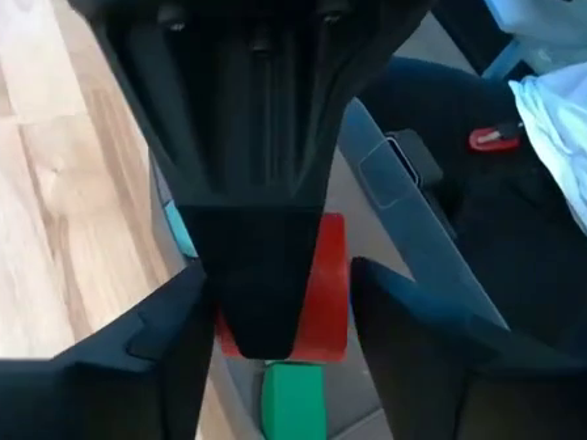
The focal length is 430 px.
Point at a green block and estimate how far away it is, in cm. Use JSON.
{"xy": [292, 406], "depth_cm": 22.2}
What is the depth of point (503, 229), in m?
0.622
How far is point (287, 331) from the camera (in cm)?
9.1
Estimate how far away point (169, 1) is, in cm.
5.5
